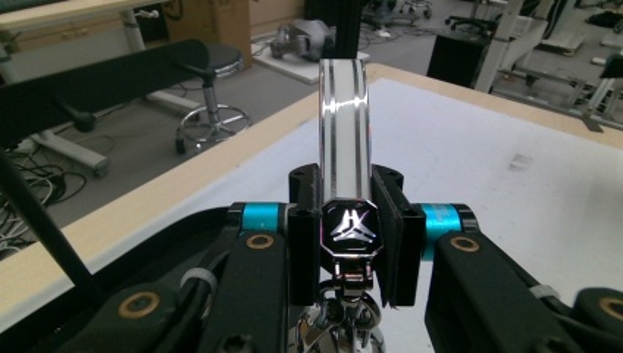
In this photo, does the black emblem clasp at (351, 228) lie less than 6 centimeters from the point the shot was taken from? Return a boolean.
False
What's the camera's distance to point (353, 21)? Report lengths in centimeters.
135.5
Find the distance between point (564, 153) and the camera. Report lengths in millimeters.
465
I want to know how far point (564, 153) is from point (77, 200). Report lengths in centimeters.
155.5
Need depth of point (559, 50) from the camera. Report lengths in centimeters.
285.1
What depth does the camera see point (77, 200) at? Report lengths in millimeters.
1277
